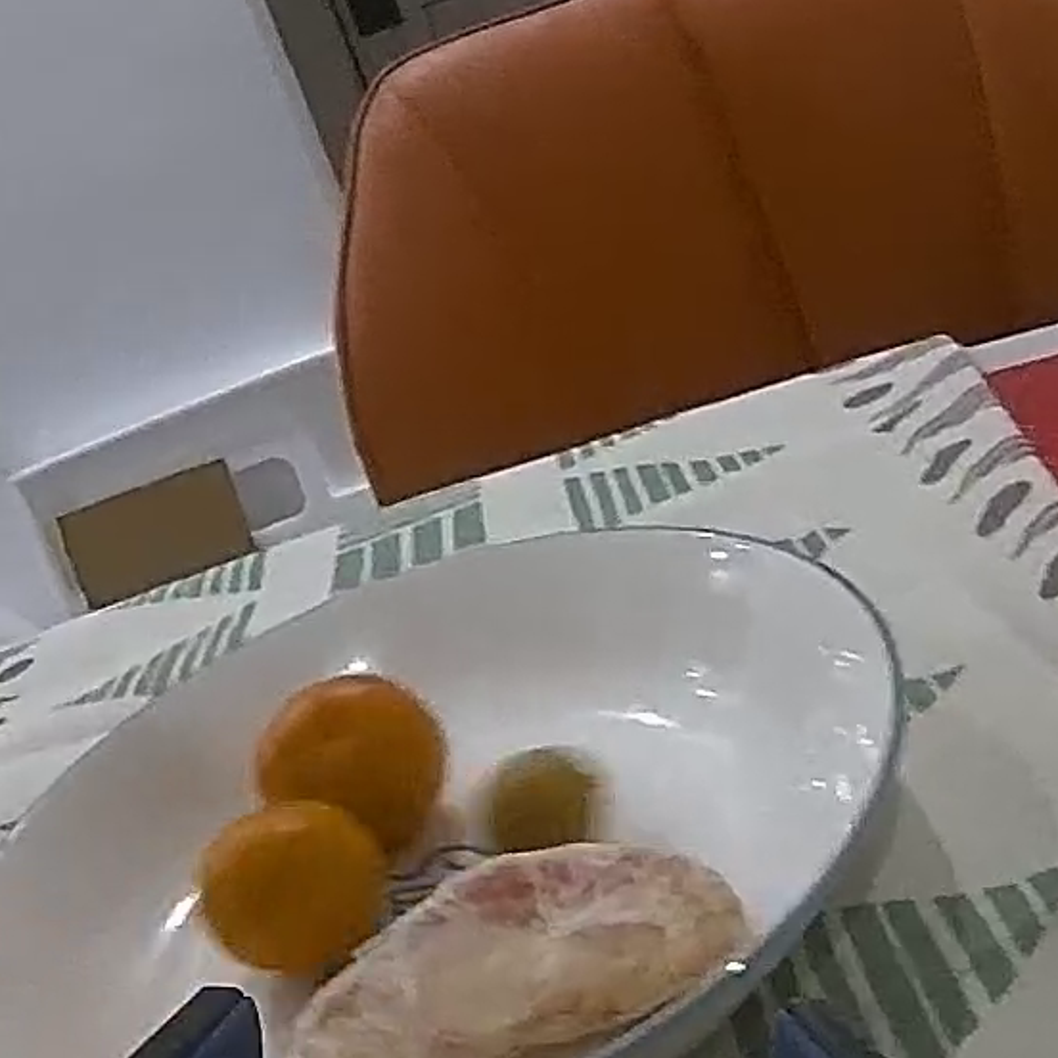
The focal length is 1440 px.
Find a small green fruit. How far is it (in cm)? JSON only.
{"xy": [539, 792], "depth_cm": 29.4}
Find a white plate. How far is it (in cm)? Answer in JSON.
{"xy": [775, 604], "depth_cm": 30.2}
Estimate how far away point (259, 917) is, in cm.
27.2
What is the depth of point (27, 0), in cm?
150.5
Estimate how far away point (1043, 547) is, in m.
0.308
